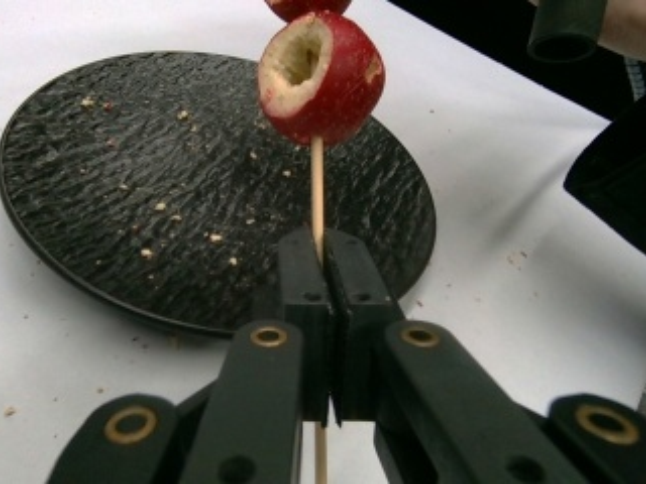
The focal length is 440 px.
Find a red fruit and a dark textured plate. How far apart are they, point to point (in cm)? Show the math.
Red fruit: pixel (321, 75), depth ≈ 9.3 cm
Dark textured plate: pixel (152, 180), depth ≈ 21.0 cm
Offset across the image ≈ 6.8 cm
Depth offset = 21.0 - 9.3 = 11.7 cm
Total distance = √(offset across the image² + depth offset²) = √(6.8² + 11.7²) = 13.5 cm
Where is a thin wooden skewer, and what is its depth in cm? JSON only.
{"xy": [315, 138], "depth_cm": 10.3}
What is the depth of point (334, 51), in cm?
9.2
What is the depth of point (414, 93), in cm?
37.1
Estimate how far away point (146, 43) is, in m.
0.322
